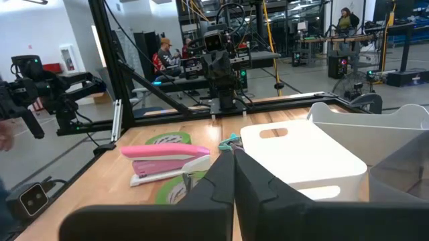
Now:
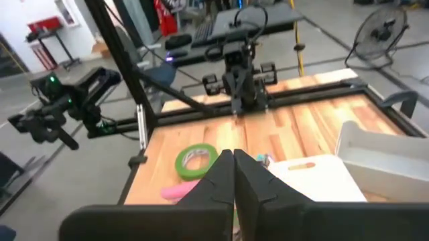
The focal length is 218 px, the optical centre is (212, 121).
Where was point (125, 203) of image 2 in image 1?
[79, 178]
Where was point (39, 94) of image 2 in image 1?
[17, 71]
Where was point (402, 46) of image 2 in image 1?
hidden
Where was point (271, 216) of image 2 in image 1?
on the gripper
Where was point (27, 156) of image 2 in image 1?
out of view
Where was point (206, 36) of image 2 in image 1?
hidden
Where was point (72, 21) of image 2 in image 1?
[72, 68]
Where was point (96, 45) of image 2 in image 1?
hidden
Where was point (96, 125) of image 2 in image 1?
[70, 121]
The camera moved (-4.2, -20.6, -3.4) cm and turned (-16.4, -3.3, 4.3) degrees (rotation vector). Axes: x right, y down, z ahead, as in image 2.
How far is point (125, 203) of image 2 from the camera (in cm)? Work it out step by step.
Match in image 1: (79, 178)
Lens distortion: small
Without the rotation = (79, 178) rotated by (16.4, 3.3, -4.3) degrees = (102, 122)
Shift in y = 122 − 203 = -81 px
Pixels from centre = 122 − 121 = 1 px
Depth = (focal length × move down − pixels from centre × move ahead) / shift = (218 × (-20.6) − 1 × (-3.4)) / (-81) = (-4490.8 − (-3.4)) / (-81) = -4487.4 / (-81) = 55.4 cm
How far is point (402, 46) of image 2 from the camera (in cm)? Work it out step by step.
Match in image 1: hidden, so can't triangulate
Estimated depth ≈ 258.7 cm
